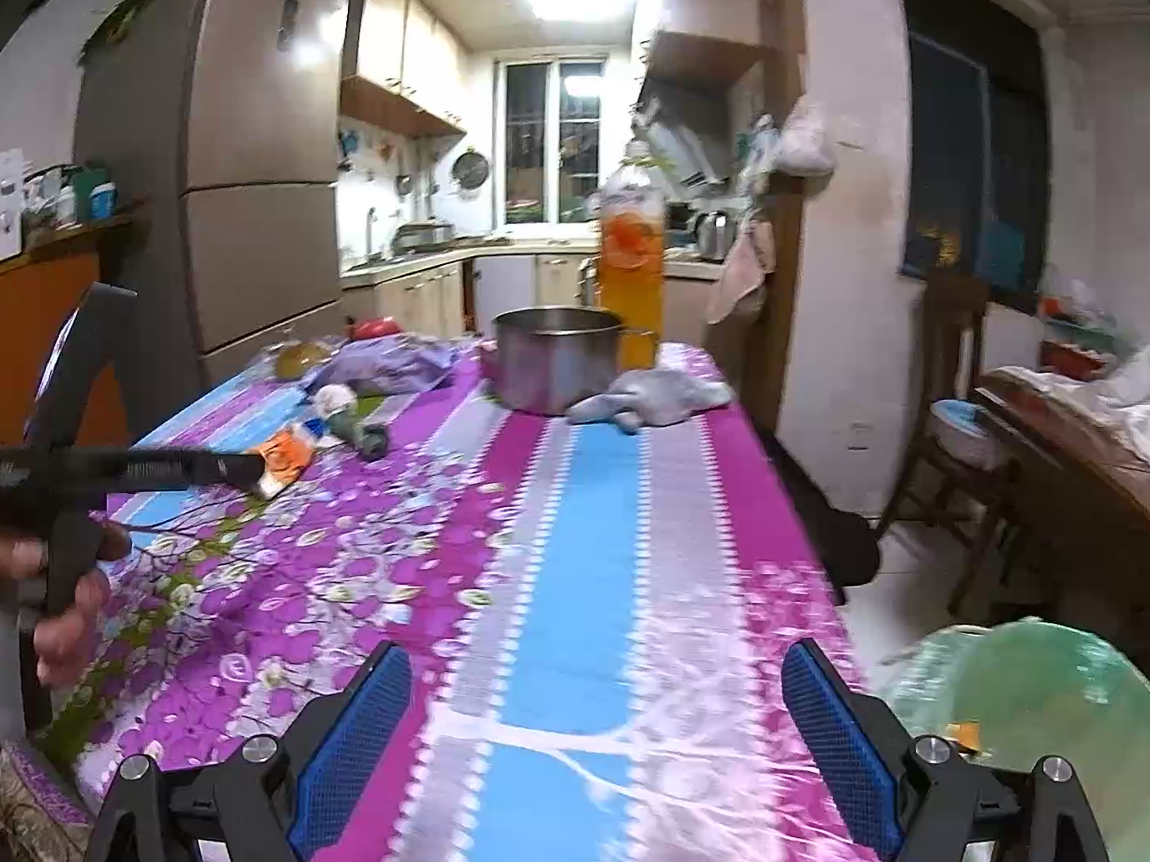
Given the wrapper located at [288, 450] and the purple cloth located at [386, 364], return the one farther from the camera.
purple cloth
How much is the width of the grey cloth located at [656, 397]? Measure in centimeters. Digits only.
5.6
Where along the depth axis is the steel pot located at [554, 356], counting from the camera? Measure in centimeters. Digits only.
46.3
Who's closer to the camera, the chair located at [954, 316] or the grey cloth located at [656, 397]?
grey cloth
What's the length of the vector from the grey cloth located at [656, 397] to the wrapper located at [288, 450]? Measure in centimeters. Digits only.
34.4
